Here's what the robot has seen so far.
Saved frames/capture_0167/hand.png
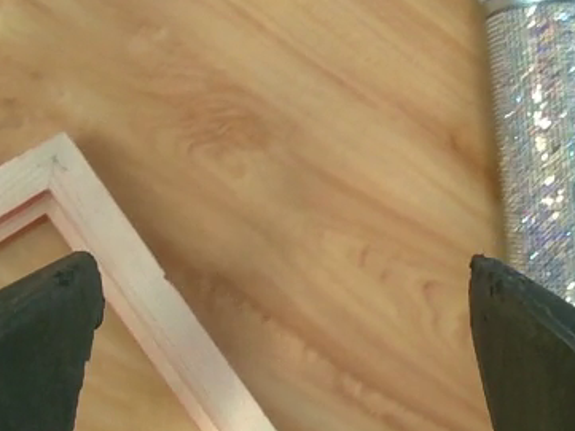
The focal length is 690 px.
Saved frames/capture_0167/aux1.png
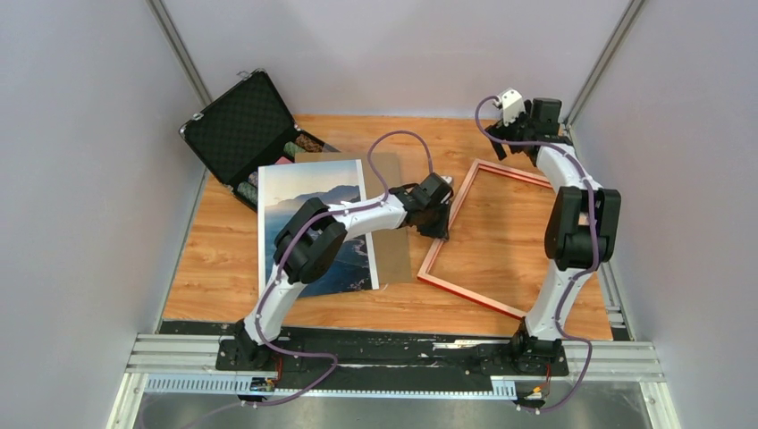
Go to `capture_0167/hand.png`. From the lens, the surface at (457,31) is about 307 millimeters away.
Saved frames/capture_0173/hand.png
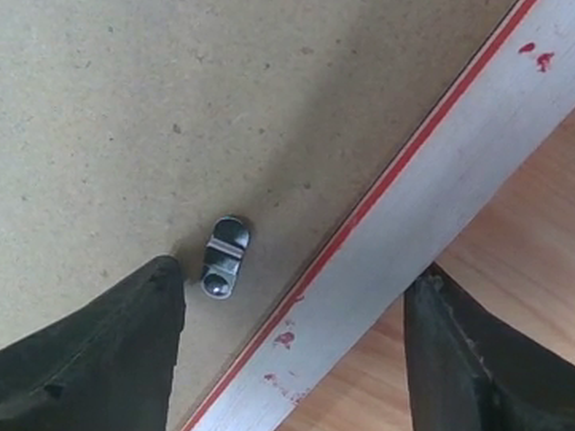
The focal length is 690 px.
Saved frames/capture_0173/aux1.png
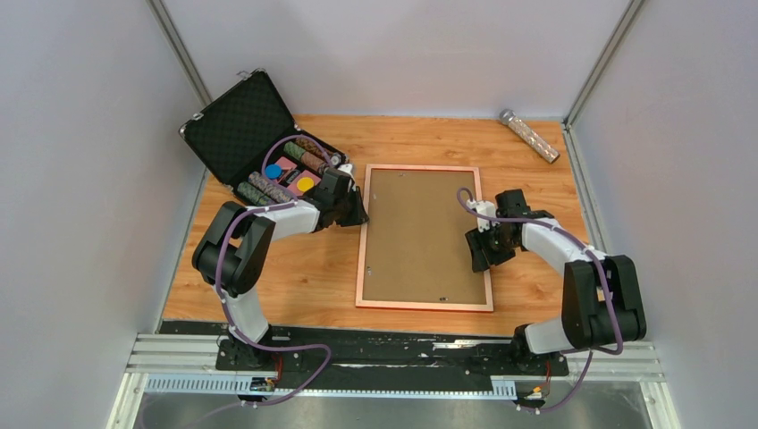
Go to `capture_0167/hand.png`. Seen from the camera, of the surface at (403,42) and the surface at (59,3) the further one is the surface at (403,42).
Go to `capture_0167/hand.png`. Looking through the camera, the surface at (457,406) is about 303 millimeters away.
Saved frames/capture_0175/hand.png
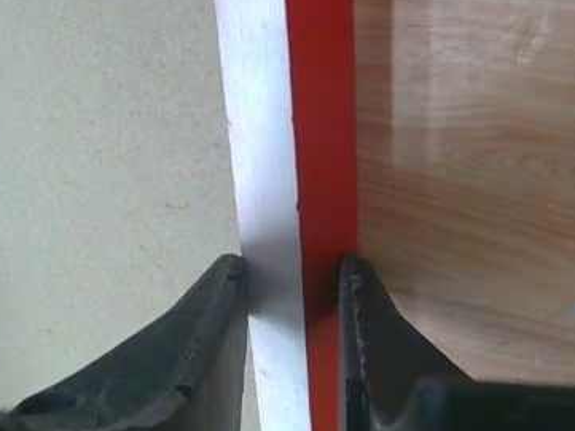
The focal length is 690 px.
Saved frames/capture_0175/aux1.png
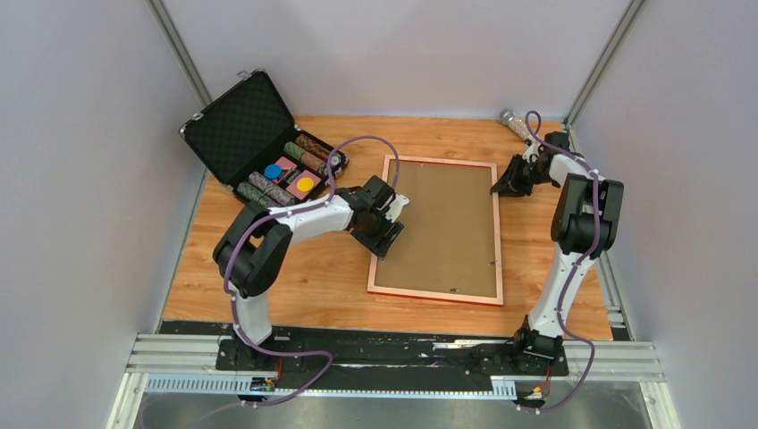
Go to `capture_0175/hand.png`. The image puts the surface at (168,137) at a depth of 165 millimeters.
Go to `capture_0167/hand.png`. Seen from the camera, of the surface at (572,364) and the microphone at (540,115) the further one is the microphone at (540,115).
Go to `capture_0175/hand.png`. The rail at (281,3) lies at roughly 113 millimeters from the camera.
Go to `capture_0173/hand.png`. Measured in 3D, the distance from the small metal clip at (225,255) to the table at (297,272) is 16 millimeters.
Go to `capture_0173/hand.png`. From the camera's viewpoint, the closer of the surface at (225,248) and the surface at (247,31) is the surface at (247,31).
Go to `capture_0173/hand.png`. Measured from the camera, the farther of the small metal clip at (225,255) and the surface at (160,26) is the small metal clip at (225,255).
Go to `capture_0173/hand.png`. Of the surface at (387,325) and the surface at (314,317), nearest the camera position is the surface at (314,317).
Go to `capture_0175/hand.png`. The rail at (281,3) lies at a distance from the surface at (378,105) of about 28 millimeters.
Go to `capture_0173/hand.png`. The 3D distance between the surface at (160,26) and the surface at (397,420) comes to 114 millimeters.
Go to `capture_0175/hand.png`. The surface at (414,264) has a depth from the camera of 142 millimeters.
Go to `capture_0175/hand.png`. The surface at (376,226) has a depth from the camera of 143 millimeters.
